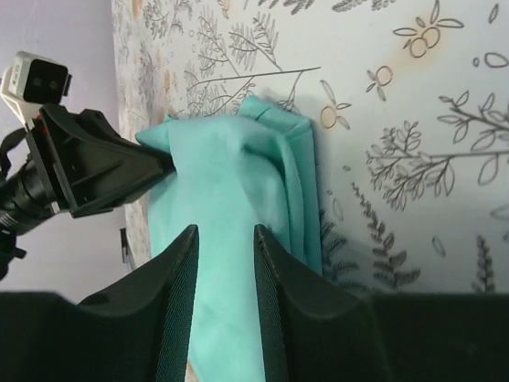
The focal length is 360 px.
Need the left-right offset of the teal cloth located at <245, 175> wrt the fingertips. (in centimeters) 0.8 centimetres right
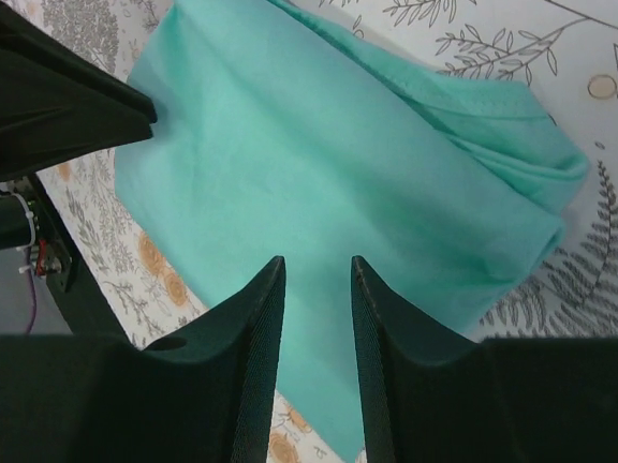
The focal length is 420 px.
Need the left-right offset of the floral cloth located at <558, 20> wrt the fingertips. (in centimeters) 8.5 centimetres right
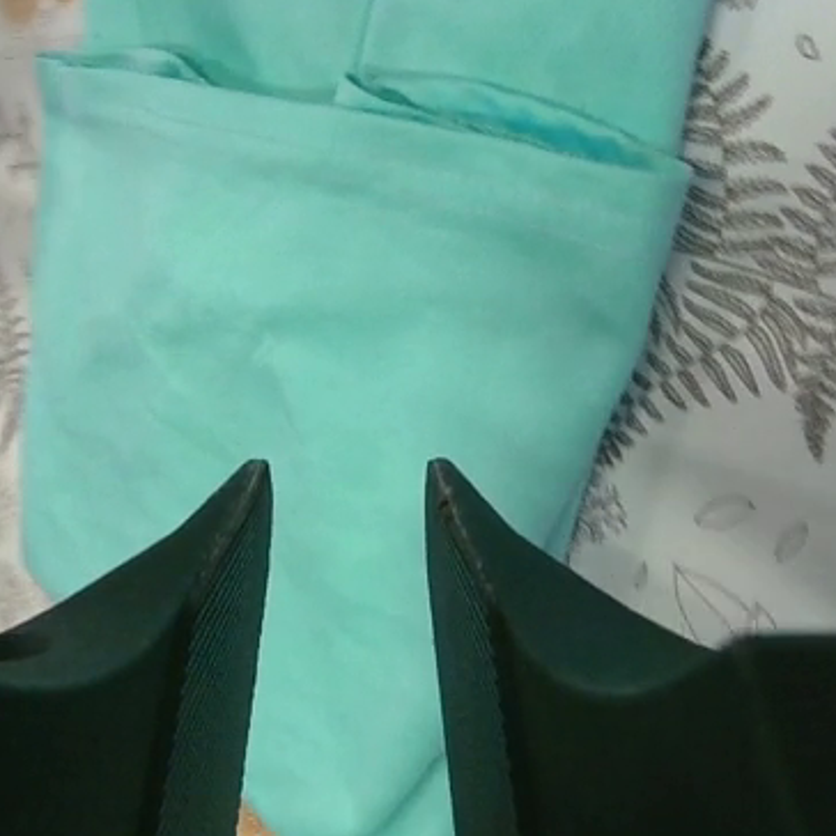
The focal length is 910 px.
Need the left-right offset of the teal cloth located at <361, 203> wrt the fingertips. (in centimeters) 0.3 centimetres right
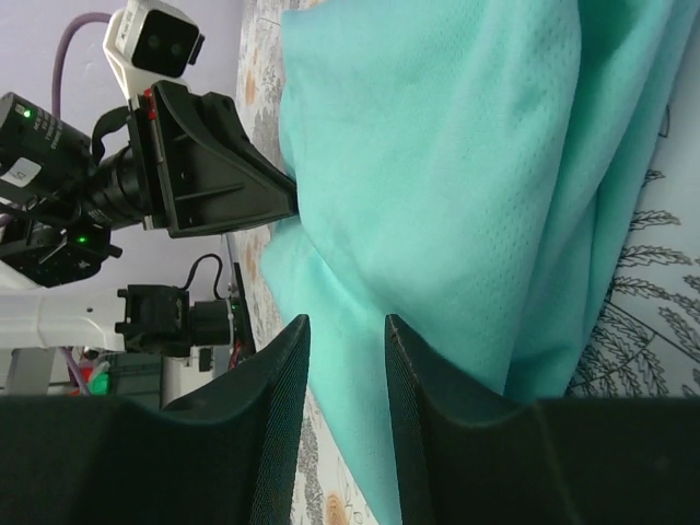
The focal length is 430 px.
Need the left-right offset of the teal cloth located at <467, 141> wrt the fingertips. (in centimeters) 3.0 centimetres right
